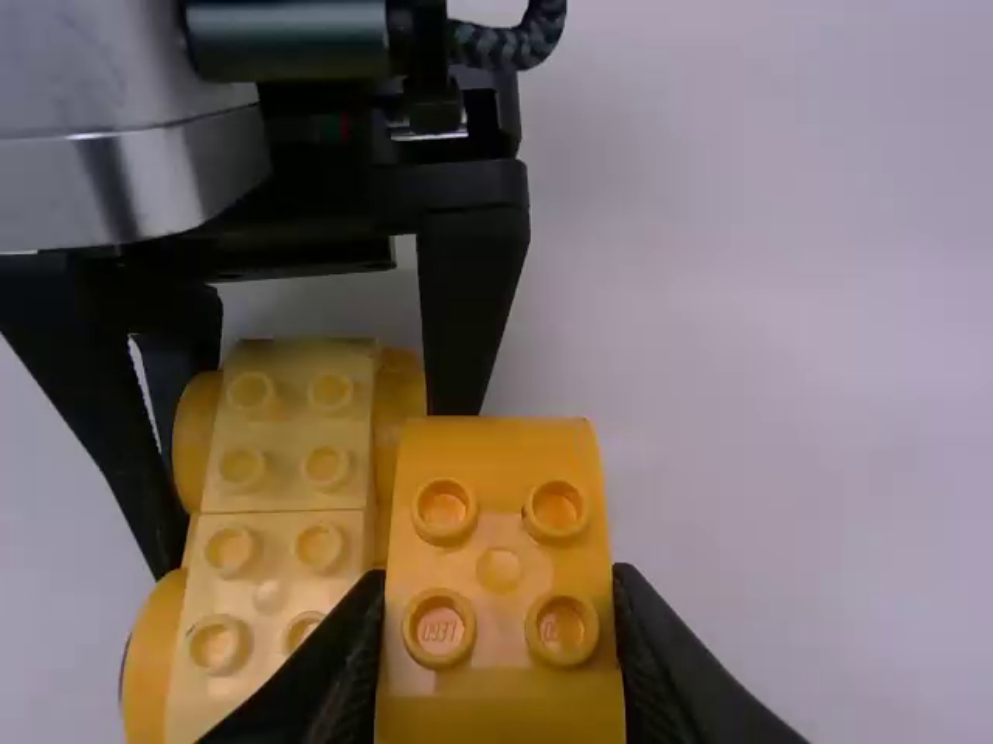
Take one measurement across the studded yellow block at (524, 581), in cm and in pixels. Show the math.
Physical span ≈ 3.2 cm
Opposite edges: (387, 581), (610, 581)
Span in pixels = 610 - 387 = 223 px
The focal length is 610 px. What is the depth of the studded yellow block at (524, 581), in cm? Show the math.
Depth = focal length × physical span / span in pixels = 610 × 3.2 / 223 = 8.8 cm
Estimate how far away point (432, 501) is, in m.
0.09
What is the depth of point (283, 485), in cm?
11.0
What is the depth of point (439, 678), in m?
0.08
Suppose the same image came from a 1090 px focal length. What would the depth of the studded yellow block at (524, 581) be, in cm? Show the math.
Depth = focal length × physical span / span in pixels = 1090 × 3.2 / 223 = 15.6 cm
